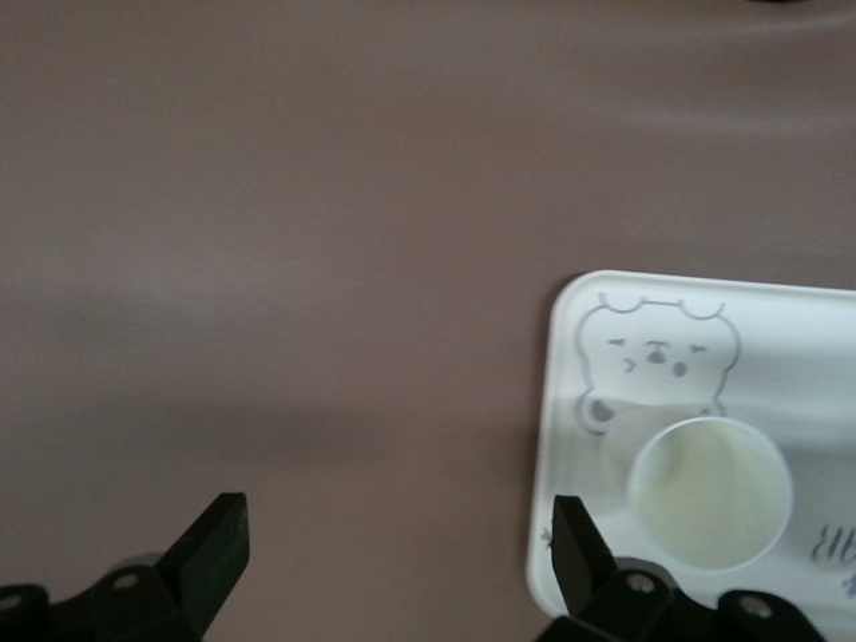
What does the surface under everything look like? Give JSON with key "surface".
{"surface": "smooth, plain brown, slightly shiny"}
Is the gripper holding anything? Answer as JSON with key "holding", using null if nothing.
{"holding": null}
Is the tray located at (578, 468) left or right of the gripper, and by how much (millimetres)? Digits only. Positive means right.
103
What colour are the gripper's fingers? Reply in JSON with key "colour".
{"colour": "black"}
